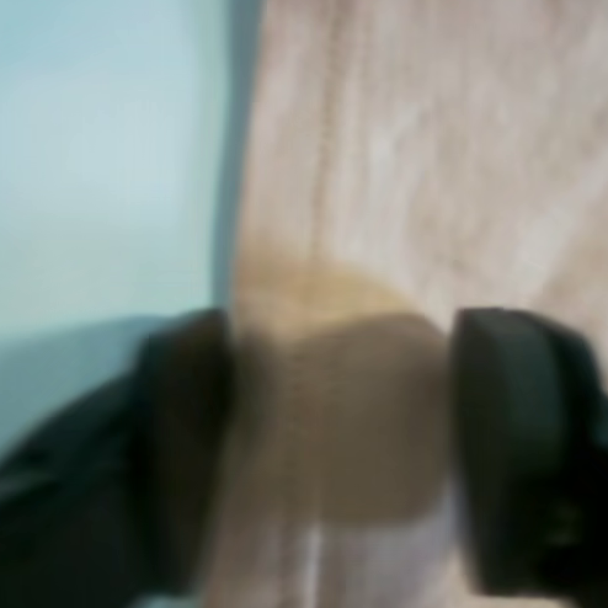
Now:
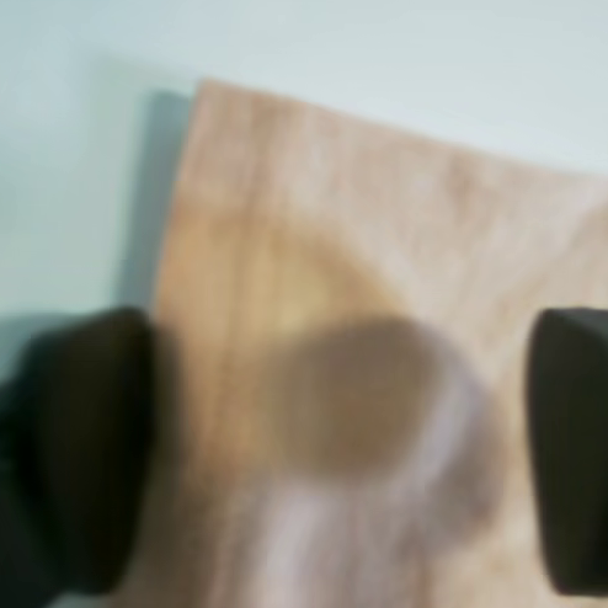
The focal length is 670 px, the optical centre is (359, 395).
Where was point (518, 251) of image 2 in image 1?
out of view
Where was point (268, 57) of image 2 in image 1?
out of view
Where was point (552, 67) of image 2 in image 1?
out of view
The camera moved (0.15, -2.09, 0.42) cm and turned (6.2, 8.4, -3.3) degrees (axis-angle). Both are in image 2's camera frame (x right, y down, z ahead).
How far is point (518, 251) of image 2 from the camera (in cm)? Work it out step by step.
Match in image 1: out of view, so can't triangulate
Depth ≈ 14.4 cm
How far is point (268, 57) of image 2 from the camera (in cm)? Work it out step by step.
Match in image 1: out of view, so can't triangulate
Depth ≈ 14.7 cm
